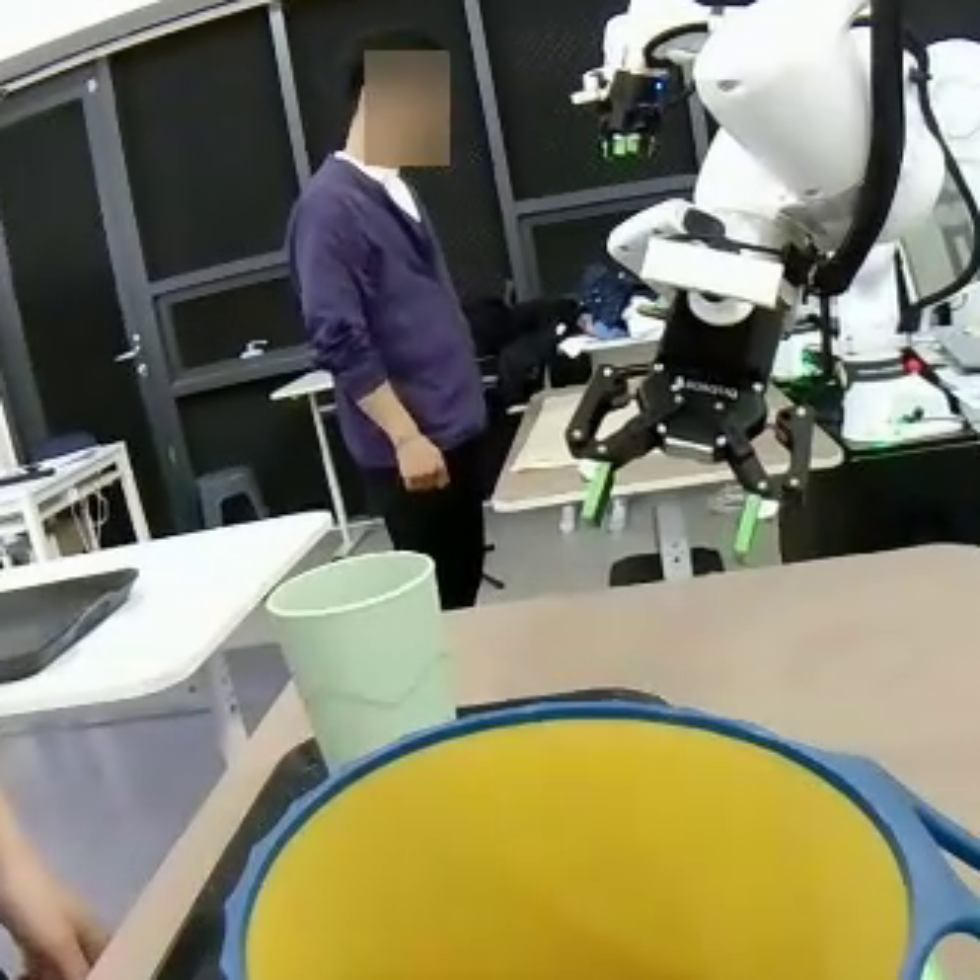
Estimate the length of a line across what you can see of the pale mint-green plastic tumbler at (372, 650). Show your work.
Real span ≈ 8.0 cm
Edge pixels: (294, 680), (443, 623)
Apparent span = √((443 − 294)² + (680 − 623)²) = 160 px
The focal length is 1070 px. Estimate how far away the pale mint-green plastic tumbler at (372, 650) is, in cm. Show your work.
Distance from the camera = focal length × real span / apparent span = 1070 × 8.0 / 160 = 53.5 cm
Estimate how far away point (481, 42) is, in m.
4.128
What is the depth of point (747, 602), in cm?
86.0
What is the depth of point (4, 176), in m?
4.317
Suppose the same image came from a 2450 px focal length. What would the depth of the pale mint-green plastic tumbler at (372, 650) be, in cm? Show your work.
Distance from the camera = focal length × real span / apparent span = 2450 × 8.0 / 160 = 122.5 cm
